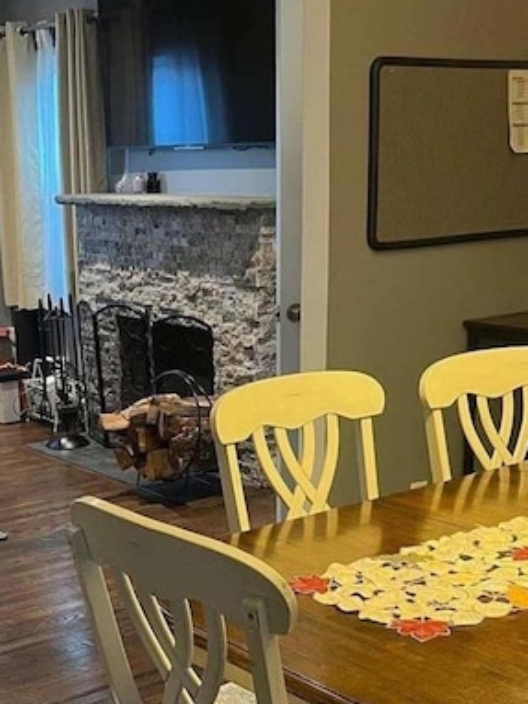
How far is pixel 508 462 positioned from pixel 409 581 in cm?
105

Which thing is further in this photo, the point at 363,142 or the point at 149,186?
the point at 149,186

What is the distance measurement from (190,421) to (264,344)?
50cm

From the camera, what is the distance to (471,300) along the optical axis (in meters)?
4.24

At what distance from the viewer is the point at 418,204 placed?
13.1ft

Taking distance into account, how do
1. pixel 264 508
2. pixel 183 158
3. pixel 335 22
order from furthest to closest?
pixel 183 158 > pixel 264 508 > pixel 335 22

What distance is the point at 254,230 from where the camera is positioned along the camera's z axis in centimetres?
552

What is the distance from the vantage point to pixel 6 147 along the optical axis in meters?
7.46

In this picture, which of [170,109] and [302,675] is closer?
[302,675]

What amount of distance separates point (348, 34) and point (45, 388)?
3681mm

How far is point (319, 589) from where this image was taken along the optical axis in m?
1.98

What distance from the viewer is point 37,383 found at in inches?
274

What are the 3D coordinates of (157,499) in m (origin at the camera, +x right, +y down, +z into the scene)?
(-0.49, 0.68, 5.30)

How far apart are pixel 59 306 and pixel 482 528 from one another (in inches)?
204

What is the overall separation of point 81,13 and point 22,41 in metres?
0.75

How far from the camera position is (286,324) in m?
4.60

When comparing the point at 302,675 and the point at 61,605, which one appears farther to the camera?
the point at 61,605

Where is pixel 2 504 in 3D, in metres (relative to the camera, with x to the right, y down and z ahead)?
(-1.20, 0.70, 5.25)

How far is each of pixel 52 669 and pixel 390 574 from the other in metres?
1.76

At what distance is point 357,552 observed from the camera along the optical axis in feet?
7.14

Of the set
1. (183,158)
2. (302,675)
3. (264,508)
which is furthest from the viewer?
(183,158)

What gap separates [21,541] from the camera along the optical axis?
15.5 ft

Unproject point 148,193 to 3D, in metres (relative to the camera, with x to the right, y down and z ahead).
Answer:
(-0.61, -0.82, 6.22)
